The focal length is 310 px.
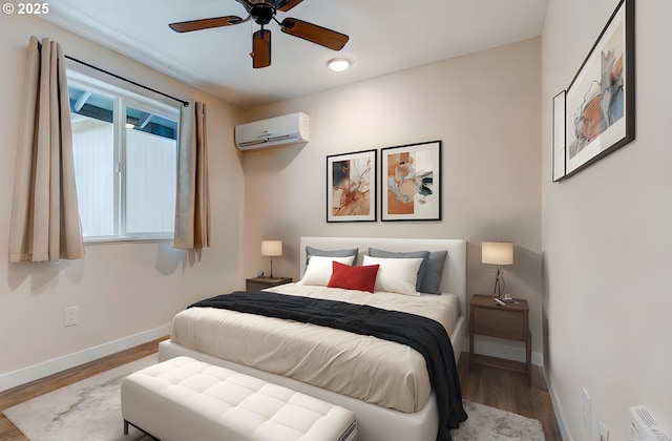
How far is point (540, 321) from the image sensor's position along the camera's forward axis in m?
2.72

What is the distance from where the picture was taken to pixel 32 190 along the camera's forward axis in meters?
2.37

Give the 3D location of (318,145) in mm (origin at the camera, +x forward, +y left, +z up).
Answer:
(3910, 216, 938)

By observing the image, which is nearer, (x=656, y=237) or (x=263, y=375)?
(x=656, y=237)

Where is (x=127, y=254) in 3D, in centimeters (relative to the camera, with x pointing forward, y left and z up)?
(309, 206, -34)

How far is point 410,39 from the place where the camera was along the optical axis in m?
2.82

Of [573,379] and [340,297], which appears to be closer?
[573,379]

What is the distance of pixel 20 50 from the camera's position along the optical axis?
7.79 ft

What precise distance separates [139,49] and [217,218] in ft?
6.43

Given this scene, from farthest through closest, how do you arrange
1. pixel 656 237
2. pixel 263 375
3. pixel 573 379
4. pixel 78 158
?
pixel 78 158 > pixel 263 375 > pixel 573 379 > pixel 656 237

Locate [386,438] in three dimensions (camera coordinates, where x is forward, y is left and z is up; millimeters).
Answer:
(1475, -240, -1026)

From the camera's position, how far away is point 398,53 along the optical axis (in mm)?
3039

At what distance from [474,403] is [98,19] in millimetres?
4102

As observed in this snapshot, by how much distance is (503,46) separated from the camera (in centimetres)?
292

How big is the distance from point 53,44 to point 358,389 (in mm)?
3317

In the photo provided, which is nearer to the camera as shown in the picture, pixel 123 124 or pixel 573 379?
pixel 573 379

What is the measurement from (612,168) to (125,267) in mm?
3679

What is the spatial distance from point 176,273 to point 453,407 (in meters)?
3.08

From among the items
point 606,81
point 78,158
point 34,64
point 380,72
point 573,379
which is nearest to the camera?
point 606,81

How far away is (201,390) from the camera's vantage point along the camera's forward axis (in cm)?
158

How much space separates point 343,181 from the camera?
3.72 meters

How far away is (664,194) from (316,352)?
60.5 inches

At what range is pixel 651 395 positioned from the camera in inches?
32.4
